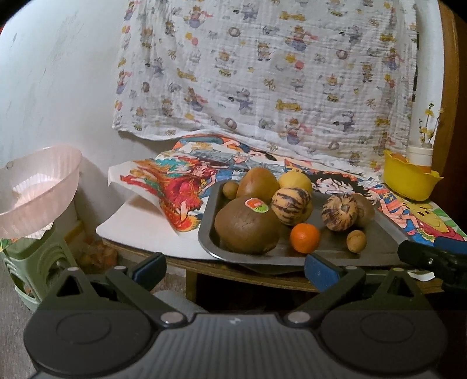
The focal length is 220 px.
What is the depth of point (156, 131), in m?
0.63
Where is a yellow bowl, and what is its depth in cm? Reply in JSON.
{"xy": [404, 178], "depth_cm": 44.4}
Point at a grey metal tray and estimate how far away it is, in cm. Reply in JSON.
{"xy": [385, 236], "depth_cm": 27.6}
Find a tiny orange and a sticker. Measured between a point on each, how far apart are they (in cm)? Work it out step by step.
Tiny orange: pixel (303, 234), depth ≈ 21.0 cm
Sticker: pixel (255, 204), depth ≈ 19.8 cm
Gap across the image ≈ 6.0 cm
Depth gap = 21.0 − 19.8 = 1.2 cm
Total distance = √(gap across the image² + depth gap²) = √(6.0² + 1.2²) = 6.1 cm
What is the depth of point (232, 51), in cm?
50.6
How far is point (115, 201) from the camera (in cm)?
81.6
